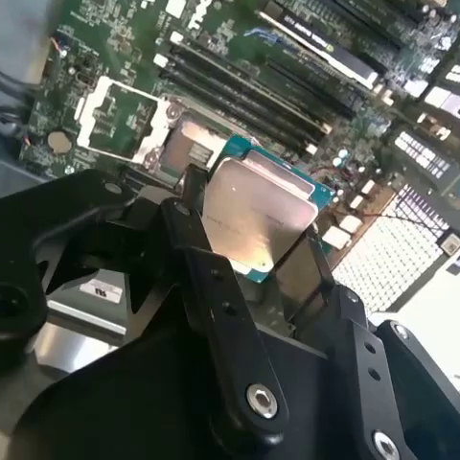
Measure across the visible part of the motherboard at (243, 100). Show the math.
Real span ~ 32.1 cm
Edge pixels: (35, 100), (410, 100)
Apparent span = 410 - 35 = 375 px
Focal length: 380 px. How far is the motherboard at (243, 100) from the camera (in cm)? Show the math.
Depth = focal length * real span / apparent span = 380 * 32.1 / 375 = 32.5 cm
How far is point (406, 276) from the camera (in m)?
0.27
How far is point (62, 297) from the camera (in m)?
0.25
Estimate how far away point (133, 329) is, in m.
0.10
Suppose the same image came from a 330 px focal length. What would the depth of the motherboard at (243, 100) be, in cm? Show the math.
Depth = focal length * real span / apparent span = 330 * 32.1 / 375 = 28.2 cm
